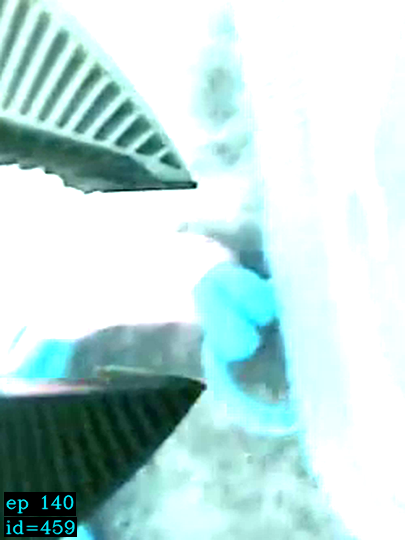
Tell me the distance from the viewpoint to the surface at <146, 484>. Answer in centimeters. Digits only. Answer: 15.9
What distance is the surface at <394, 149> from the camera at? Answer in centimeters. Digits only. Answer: 12.2
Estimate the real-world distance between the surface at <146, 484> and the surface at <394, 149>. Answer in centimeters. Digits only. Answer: 8.7
